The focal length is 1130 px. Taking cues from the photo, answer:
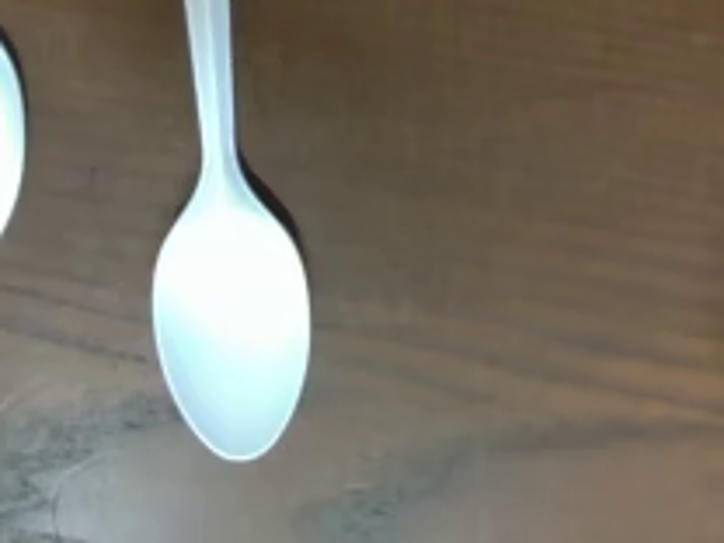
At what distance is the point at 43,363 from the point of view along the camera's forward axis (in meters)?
0.28

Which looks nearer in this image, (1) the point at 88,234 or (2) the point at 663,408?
(1) the point at 88,234

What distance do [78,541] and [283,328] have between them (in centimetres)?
7.4

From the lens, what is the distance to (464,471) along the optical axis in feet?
0.97

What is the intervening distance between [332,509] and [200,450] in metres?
0.04

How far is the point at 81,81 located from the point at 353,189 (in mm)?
71

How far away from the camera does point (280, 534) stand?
29.3cm

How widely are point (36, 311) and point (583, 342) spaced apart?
13.8 cm

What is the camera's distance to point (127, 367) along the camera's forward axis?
0.928 feet

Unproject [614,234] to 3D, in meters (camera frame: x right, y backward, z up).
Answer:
(0.065, -0.292, 0.010)

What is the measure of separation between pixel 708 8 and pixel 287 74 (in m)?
0.11

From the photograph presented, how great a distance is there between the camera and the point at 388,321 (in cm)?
28.8

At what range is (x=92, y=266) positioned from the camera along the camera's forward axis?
27.8cm

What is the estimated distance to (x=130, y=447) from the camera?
0.937ft

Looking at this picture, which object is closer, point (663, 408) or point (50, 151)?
point (50, 151)

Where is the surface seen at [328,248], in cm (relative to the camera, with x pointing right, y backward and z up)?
(-0.8, -28.4, 0.6)

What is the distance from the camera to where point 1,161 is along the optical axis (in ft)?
0.88

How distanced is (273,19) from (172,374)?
3.58 inches

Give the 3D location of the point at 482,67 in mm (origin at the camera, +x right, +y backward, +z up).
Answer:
(30, -282, 51)

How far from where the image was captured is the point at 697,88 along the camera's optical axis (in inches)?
11.37
